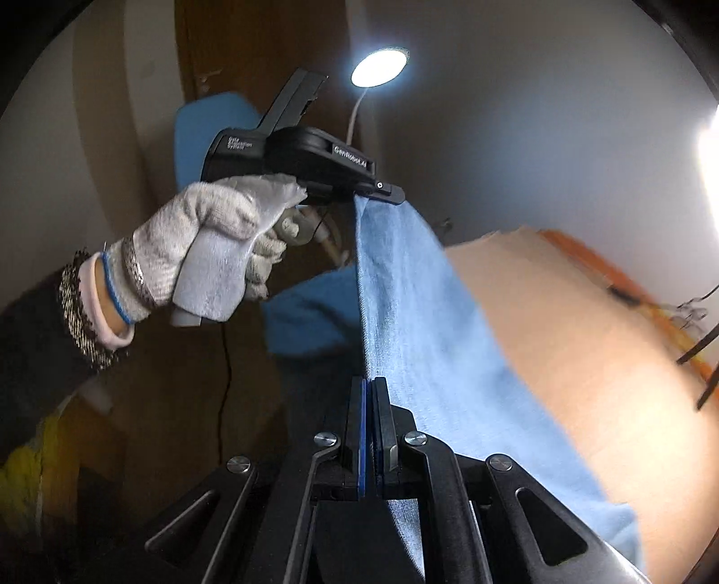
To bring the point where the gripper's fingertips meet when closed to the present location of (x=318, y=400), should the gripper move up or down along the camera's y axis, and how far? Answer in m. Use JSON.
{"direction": "down", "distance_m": 0.053}

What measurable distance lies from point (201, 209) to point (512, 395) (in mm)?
295

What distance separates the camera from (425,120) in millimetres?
835

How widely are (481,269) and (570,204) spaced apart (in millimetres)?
312

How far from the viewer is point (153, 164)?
1.055 metres

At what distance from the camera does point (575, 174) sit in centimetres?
39.3

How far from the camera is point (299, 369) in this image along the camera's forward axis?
0.989 feet

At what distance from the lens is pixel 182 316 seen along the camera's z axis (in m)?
0.153

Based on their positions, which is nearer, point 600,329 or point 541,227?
point 600,329

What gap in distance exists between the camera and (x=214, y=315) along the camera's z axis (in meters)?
0.159

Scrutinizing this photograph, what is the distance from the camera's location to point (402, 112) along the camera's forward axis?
0.954 meters

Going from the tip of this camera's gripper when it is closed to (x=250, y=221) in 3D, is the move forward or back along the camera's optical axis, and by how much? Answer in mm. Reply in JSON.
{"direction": "forward", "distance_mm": 24}

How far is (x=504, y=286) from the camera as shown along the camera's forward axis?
1.189 feet

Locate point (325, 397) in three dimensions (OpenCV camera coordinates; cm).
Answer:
(-3.8, 8.7, 26.8)

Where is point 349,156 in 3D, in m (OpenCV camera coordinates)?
(-0.008, -0.097, 0.155)

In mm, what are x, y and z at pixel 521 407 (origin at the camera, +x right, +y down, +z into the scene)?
(151, 92, 221)

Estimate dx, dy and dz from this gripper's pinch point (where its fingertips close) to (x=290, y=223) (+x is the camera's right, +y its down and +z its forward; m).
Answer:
(-0.051, -0.097, 0.051)

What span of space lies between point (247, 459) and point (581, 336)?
372mm

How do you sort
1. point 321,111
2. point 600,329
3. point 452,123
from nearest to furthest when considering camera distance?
point 600,329, point 452,123, point 321,111

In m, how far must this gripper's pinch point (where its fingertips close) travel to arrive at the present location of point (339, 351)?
0.184

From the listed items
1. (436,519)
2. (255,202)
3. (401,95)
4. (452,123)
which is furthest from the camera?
(401,95)

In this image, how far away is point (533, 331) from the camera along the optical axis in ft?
0.962

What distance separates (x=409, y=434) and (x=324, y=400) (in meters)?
0.200

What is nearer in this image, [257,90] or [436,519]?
[436,519]

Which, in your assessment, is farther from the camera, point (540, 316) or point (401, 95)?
point (401, 95)

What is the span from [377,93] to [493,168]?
0.858m

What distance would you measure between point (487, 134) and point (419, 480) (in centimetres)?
82.2
